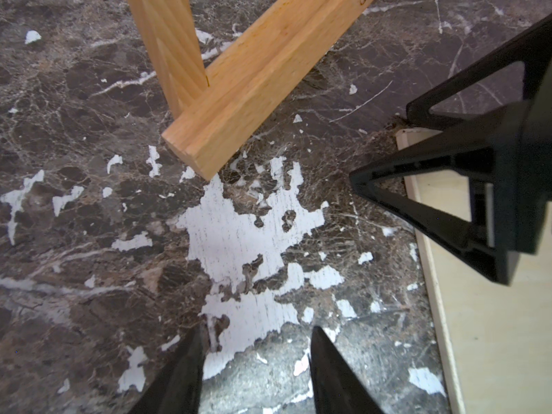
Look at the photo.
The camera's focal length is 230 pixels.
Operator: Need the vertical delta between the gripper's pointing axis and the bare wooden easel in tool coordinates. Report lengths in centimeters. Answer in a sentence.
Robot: Move 8.1 cm up.
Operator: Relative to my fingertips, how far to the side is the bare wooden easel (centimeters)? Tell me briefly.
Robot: Roughly 1.6 cm left.
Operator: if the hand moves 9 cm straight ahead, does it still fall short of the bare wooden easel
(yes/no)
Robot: No
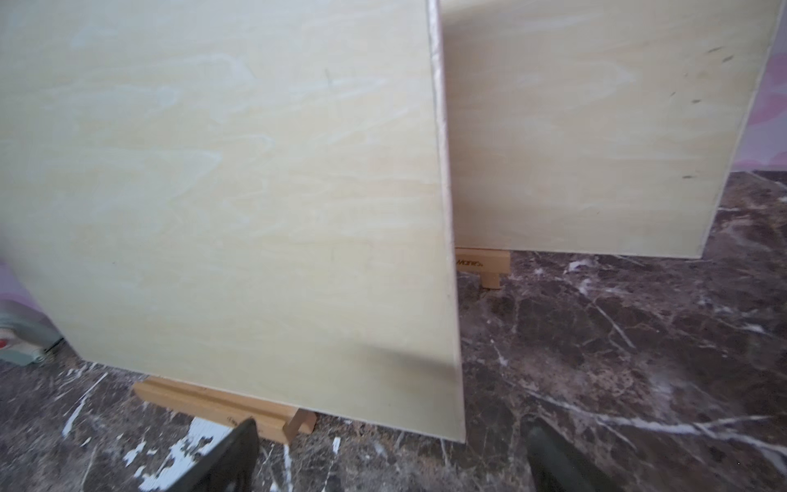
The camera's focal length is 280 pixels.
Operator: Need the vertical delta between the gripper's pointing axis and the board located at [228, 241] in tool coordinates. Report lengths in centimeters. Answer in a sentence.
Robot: Move 1.4 cm up.
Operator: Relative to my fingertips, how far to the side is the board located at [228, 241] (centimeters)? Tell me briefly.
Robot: Roughly 10.6 cm left.
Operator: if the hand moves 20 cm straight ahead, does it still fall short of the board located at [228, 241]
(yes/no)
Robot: No
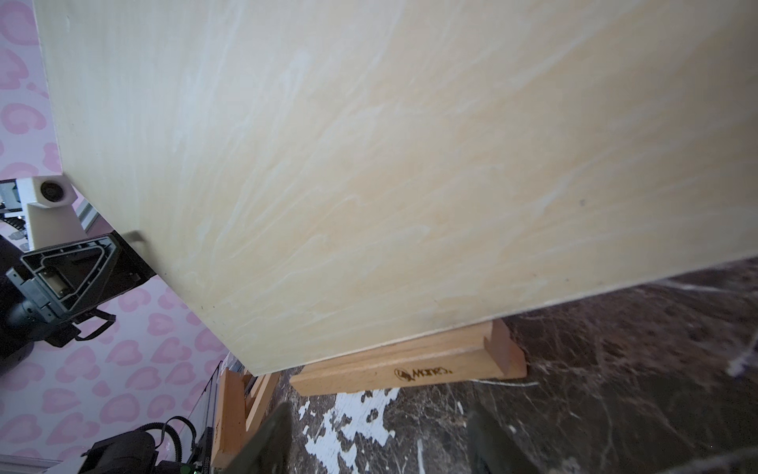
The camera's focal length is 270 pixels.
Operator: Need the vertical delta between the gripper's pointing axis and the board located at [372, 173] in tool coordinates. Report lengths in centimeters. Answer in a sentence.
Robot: Move 5.9 cm up.
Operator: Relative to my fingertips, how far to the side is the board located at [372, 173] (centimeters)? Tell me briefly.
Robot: Roughly 0.7 cm left.
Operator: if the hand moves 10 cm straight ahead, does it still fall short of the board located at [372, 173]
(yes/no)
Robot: No
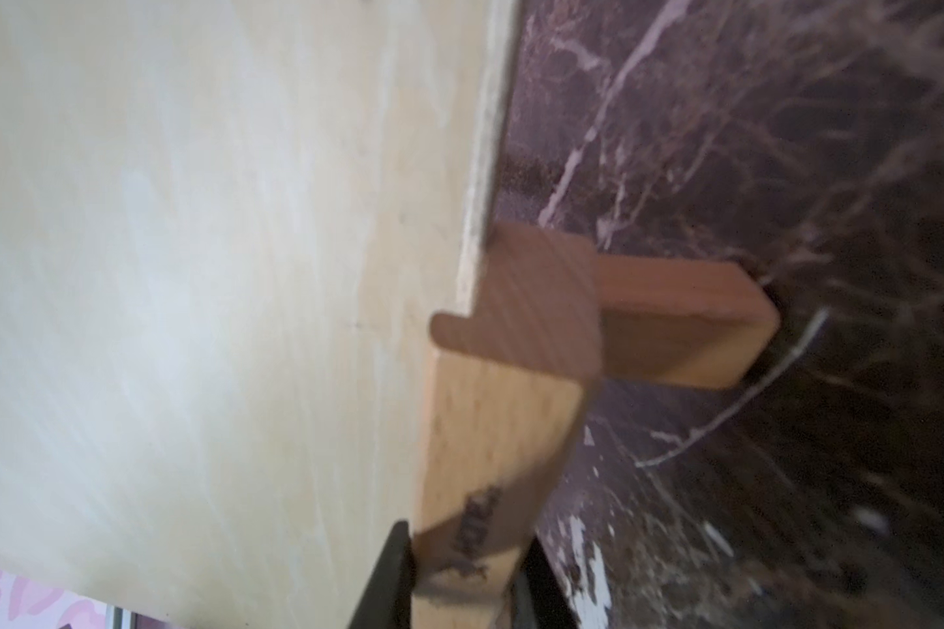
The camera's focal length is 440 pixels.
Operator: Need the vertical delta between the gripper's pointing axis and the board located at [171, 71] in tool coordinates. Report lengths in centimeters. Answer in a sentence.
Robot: Move 8.2 cm up.
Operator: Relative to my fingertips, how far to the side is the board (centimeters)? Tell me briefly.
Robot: Roughly 4.0 cm left.
